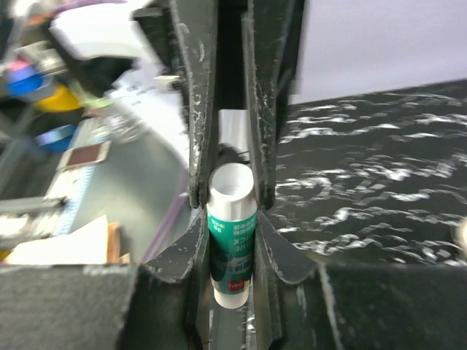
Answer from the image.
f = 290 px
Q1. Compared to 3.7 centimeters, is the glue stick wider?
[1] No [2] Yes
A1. 1

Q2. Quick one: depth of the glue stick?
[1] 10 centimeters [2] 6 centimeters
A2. 1

